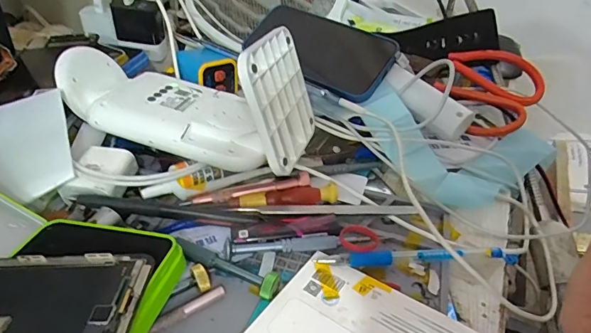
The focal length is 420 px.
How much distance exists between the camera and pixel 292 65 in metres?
0.354

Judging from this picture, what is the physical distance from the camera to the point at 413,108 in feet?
1.346

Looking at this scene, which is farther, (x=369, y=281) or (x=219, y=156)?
(x=219, y=156)

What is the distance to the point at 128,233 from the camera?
263 mm

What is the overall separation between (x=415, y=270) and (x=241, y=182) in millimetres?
155

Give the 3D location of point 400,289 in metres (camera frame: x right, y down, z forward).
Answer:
(0.071, 0.083, 0.284)

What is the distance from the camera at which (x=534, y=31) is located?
31.52 inches

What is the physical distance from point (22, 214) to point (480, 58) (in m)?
0.462

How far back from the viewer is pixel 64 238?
0.271 m

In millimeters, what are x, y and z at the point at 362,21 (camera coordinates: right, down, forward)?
(93, -200, 580)

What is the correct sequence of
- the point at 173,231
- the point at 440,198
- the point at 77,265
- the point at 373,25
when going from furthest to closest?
the point at 373,25 → the point at 440,198 → the point at 173,231 → the point at 77,265

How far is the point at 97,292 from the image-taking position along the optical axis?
8.67 inches

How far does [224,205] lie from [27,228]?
0.445 feet

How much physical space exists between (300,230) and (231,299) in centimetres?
6.9

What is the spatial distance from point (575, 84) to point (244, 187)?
85.4 cm

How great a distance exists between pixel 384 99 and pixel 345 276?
198 mm

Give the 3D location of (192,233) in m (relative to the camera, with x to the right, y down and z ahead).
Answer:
(-0.077, 0.050, 0.316)

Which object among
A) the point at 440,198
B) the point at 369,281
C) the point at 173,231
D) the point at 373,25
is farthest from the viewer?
the point at 373,25

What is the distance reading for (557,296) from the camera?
362 millimetres

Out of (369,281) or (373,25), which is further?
(373,25)

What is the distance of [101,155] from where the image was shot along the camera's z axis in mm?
336

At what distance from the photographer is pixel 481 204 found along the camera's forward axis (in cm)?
35.3

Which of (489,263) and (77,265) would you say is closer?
(77,265)
